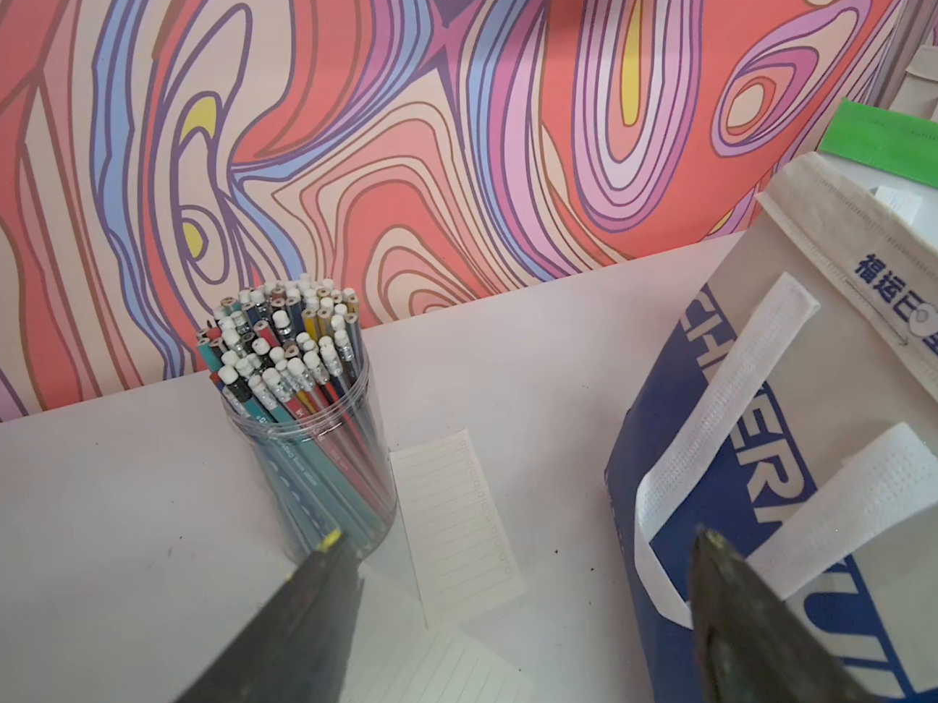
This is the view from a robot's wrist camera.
Operator: Find the true width of the white receipt at (469,577).
Robot: Around 6.9 cm across.
Operator: Camera distance of the white receipt at (469,577)?
Robot: Roughly 34.6 cm from the viewpoint.
Operator: how big is the white receipt at (469,577) lengthwise
Robot: Roughly 13.4 cm.
